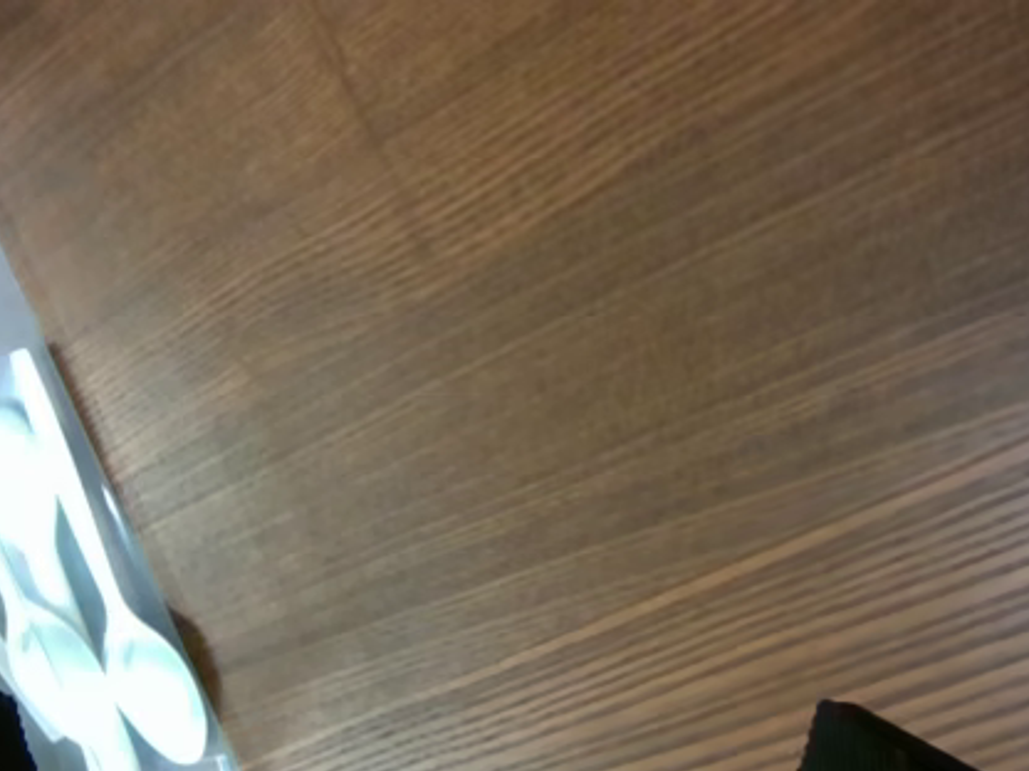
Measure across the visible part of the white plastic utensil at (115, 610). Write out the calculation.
Physical size: about 14.5 cm
Edges: (21, 423), (192, 761)
Size in the image = sqrt((192 - 21)^2 + (761 - 423)^2) = 379 px
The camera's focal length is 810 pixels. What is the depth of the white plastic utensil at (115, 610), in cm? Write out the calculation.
Depth = focal length * physical size / size in the image = 810 * 14.5 / 379 = 31.0 cm
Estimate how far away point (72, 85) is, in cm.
27.0
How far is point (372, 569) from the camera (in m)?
0.277
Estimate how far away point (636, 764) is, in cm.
26.6
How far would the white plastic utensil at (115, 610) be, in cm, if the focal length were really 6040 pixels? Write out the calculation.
Depth = focal length * physical size / size in the image = 6040 * 14.5 / 379 = 231.1 cm
